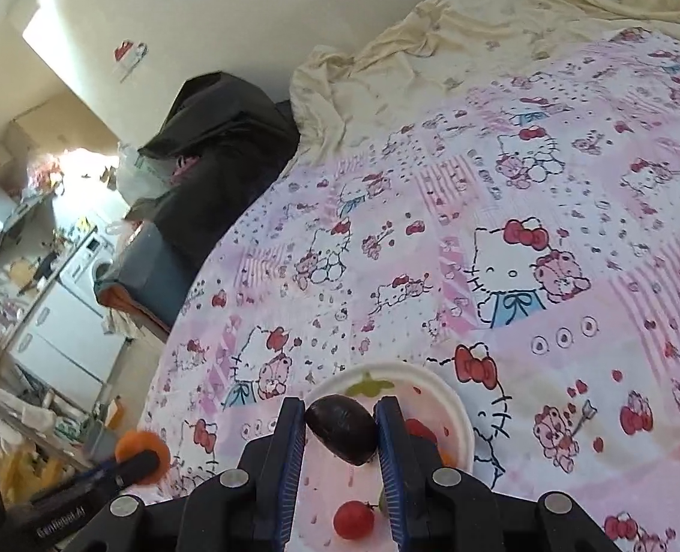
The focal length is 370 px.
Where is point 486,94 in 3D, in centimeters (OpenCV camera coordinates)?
(30.1, -38.5, 66.3)

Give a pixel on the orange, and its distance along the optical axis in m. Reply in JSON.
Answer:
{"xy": [140, 440], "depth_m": 0.220}

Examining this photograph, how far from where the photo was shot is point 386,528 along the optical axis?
0.24 meters

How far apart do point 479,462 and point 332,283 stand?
12.30 inches

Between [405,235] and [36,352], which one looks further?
[36,352]

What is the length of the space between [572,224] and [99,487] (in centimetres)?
44.4

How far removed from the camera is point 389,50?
3.786 feet

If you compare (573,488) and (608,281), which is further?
(608,281)

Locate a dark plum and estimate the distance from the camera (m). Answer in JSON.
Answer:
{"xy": [344, 431], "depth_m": 0.115}

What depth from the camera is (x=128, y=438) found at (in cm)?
21.9

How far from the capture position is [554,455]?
206 mm

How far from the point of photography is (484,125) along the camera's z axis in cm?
54.3

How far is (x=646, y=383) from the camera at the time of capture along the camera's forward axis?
184 millimetres

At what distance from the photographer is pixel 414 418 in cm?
30.0

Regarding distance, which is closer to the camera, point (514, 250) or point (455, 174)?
point (514, 250)

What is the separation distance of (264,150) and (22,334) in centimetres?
214.1

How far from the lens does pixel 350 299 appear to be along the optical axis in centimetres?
45.6

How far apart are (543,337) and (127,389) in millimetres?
2449

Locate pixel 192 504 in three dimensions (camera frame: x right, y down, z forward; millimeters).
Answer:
(-31, 47, 62)
